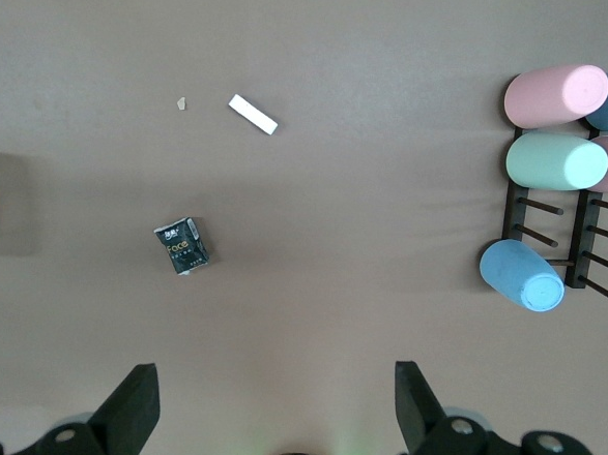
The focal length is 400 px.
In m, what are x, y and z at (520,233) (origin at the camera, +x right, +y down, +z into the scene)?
(0.318, 0.008, 0.585)

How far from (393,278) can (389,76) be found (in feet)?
0.97

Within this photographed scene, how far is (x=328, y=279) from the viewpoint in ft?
2.04

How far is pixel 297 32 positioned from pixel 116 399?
52.6 cm

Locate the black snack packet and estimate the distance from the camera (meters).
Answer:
[182,246], 0.576 meters

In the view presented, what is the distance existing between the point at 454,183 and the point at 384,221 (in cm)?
11.4

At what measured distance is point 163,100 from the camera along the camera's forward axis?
56.3cm

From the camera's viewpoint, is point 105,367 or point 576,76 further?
point 105,367

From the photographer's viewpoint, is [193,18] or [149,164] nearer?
[193,18]

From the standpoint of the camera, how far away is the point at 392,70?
1.795ft

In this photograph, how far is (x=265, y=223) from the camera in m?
0.60

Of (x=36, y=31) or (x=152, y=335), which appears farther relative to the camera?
(x=152, y=335)

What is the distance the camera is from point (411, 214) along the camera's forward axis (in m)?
0.59

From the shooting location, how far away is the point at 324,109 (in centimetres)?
56.1

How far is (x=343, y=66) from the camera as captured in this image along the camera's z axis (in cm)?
54.7

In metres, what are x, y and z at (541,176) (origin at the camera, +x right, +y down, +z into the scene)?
(0.297, -0.064, 0.497)

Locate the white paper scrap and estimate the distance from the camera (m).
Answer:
(252,114), 0.550 m

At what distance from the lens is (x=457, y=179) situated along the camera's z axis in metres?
0.58

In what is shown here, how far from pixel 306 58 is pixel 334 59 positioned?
3.8 cm
